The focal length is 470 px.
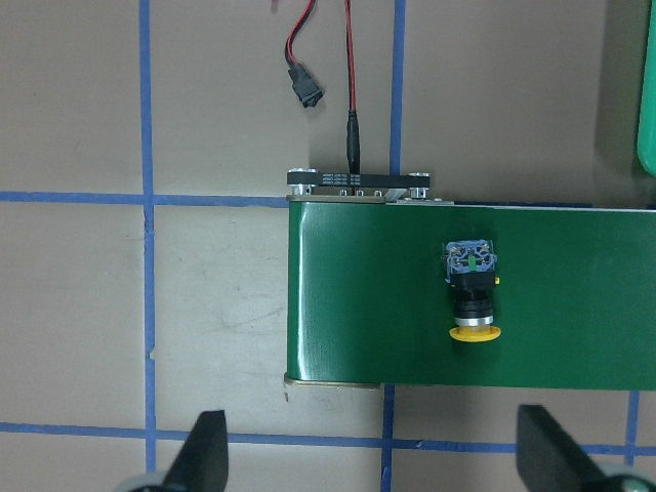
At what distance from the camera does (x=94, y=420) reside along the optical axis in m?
0.486

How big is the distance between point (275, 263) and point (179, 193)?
11.5 cm

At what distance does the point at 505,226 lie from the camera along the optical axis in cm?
38.5

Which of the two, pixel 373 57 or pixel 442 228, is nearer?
pixel 442 228

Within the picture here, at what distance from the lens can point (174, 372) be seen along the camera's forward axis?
1.571 feet

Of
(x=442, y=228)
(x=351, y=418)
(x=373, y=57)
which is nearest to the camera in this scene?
(x=442, y=228)

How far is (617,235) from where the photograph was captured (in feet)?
1.266

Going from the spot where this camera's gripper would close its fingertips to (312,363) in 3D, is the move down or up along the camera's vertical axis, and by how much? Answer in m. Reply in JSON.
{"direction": "down", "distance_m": 0.040}

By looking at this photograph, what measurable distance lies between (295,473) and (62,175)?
378 millimetres

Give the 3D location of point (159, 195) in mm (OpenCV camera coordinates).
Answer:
(-169, -49, 463)

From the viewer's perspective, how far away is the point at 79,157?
0.462 m

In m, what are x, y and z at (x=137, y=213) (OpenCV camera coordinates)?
(-0.191, -0.031, 0.465)

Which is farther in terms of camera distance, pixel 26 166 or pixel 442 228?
pixel 26 166

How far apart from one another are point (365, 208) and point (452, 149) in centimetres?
12.5

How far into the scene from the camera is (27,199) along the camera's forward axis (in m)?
0.467

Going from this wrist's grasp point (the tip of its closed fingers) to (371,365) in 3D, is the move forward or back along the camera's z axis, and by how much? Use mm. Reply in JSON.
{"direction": "forward", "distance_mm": 234}

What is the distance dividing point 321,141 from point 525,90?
0.197m

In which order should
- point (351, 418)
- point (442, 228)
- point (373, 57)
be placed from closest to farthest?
point (442, 228), point (373, 57), point (351, 418)

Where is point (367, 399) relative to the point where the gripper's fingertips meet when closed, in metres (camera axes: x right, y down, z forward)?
(0.023, 0.096, 0.315)

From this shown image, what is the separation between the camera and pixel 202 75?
0.451 metres

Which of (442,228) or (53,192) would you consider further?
(53,192)

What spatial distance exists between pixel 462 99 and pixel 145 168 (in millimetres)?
312

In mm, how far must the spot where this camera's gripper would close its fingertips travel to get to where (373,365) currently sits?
239

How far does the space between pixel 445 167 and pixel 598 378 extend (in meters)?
0.225

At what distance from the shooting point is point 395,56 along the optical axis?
44.5 cm

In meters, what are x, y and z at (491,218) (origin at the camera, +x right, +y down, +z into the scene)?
(0.129, -0.021, 0.385)

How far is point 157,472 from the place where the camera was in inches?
19.23
